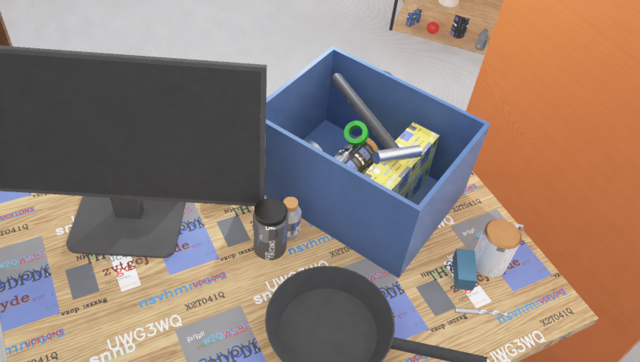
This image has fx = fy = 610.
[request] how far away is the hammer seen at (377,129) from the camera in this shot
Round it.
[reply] The camera depth at the hammer seen at (377,129) is 4 feet.
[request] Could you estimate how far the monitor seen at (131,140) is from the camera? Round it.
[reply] The range from the camera to the monitor seen at (131,140) is 4 feet.
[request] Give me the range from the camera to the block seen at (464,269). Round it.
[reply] The camera is separated from the block seen at (464,269) by 4 feet.
